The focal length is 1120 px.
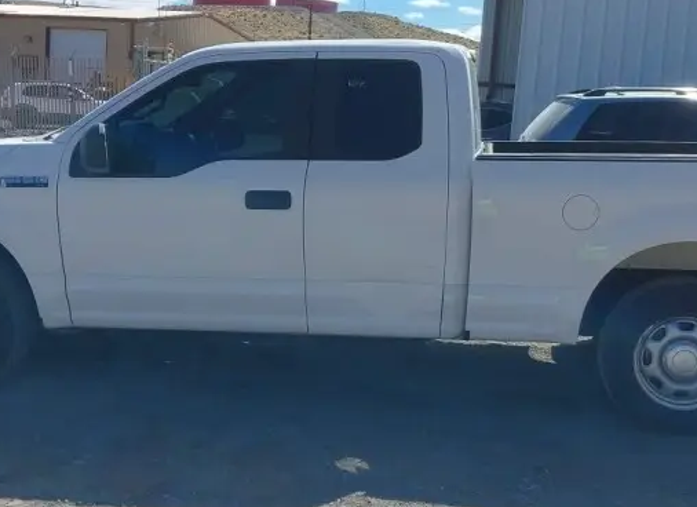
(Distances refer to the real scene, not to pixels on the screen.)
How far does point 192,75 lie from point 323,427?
2.04 metres

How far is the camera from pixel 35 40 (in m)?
41.2

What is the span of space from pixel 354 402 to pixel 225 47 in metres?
2.14

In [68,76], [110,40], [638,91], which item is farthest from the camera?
[110,40]

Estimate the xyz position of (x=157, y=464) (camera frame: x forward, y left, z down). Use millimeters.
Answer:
(5395, 906, 1003)

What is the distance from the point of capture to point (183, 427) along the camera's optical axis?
593cm

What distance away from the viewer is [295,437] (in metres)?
5.82

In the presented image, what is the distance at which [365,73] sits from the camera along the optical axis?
6.06 m

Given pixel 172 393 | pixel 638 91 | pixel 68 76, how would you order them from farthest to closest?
pixel 68 76
pixel 638 91
pixel 172 393

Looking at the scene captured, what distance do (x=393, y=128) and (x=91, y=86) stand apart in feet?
80.5

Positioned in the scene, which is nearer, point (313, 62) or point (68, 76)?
point (313, 62)

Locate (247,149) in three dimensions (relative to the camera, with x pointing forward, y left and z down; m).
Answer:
(6.01, 0.54, -0.56)

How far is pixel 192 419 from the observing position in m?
6.06

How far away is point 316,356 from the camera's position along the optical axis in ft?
24.3

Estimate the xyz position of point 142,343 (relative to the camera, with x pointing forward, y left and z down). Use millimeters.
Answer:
(7560, 1377, 601)

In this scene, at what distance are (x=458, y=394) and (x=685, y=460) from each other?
4.88 feet

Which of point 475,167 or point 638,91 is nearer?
point 475,167

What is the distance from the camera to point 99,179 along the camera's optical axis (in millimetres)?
6054

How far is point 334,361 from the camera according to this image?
23.9 ft

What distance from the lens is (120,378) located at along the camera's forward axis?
6816 millimetres

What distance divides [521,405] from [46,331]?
3330 mm

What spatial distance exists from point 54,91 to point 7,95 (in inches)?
49.1

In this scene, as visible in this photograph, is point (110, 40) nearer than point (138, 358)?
No
